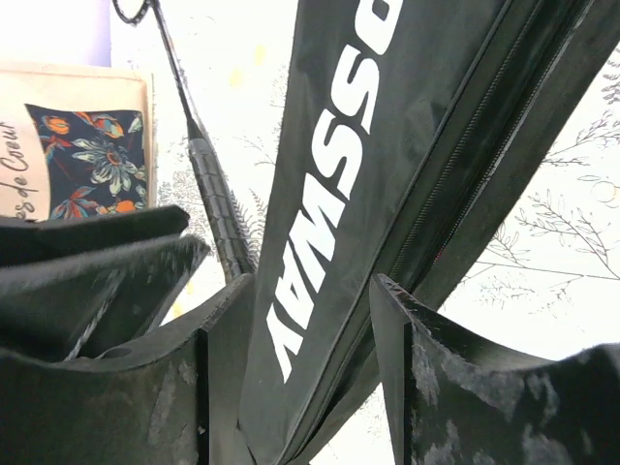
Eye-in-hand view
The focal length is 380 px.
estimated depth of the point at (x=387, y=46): 23 cm
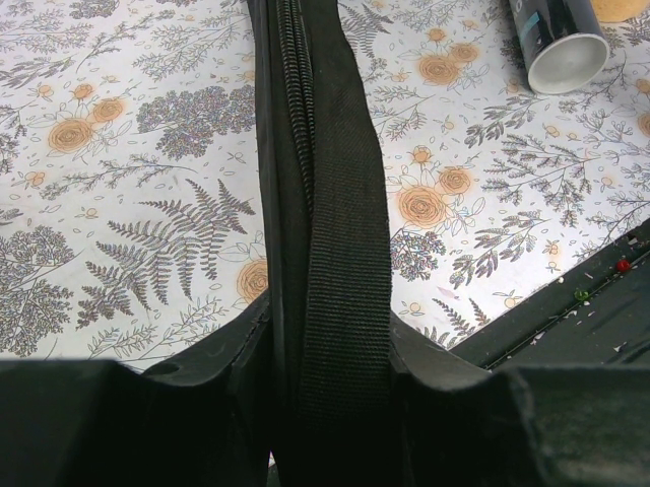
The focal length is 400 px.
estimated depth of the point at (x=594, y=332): 29 cm
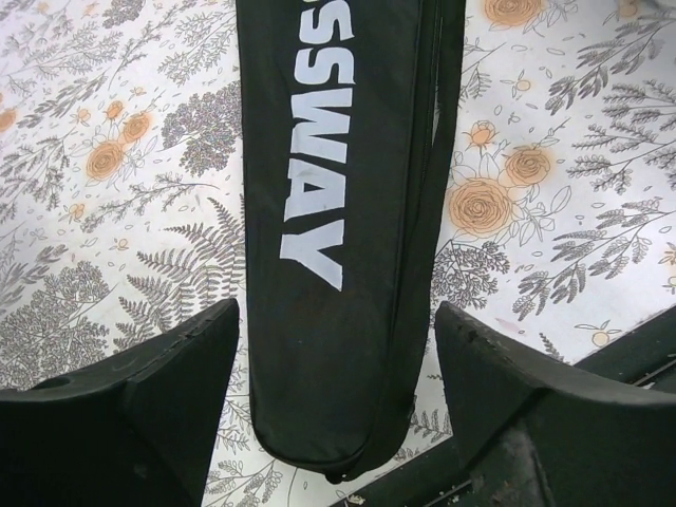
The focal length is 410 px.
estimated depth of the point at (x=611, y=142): 26 cm
